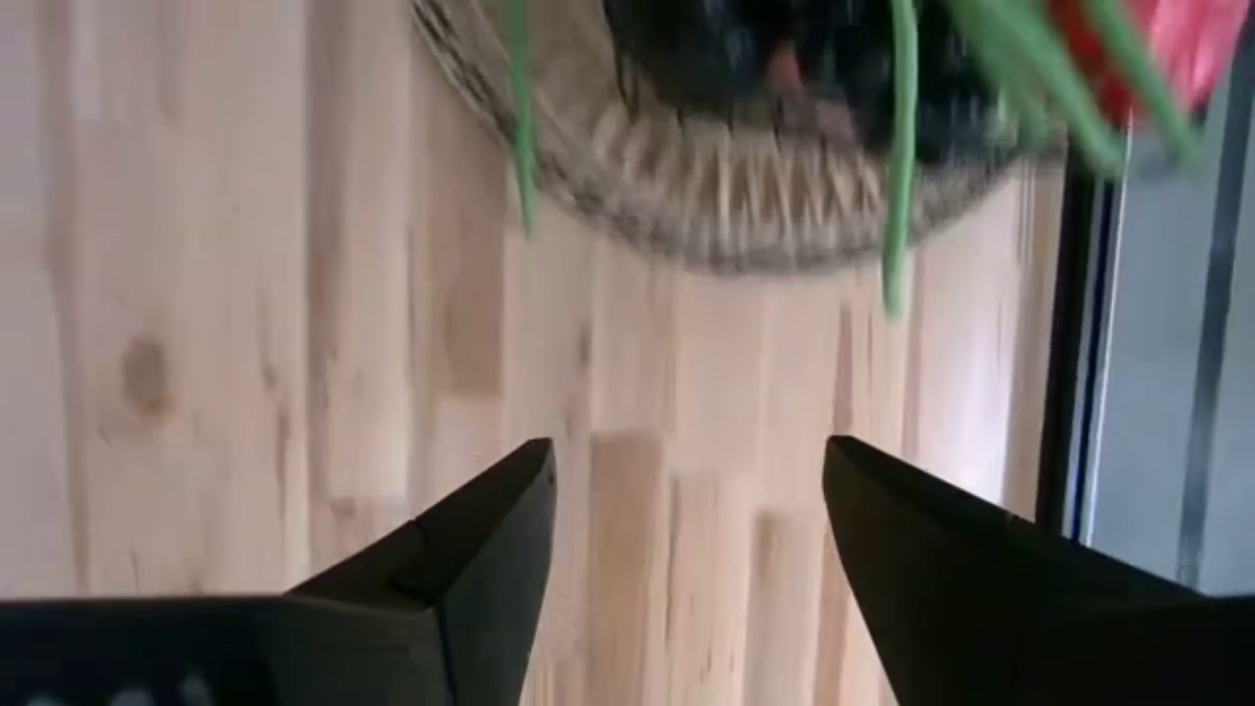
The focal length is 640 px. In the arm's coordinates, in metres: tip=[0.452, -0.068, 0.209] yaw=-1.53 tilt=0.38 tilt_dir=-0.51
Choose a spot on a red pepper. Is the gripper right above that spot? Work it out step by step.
Red pepper: at (1197, 51)
Spot straight below the gripper: (575, 373)
Offset right in the image ~ 0.189 m
Offset up in the image ~ 0.114 m
Image right, in the arm's axes = (cos(yaw), sin(yaw)) = (cos(-1.53), sin(-1.53)) = (0.041, -0.999)
Image up, in the arm's axes = (-sin(yaw), cos(yaw)) = (0.999, 0.041)
Move = offset right * image right + offset up * image up = 0.189 * (0.041, -0.999) + 0.114 * (0.999, 0.041) = (0.122, -0.184) m
Goal = tip + move = (0.452, -0.068) + (0.122, -0.184) = (0.574, -0.252) m
Length of the move = sqrt(0.122**2 + (-0.184)**2) = 0.221 m
Lined up (within 0.02 m)? 0.221 >= 0.02, so no
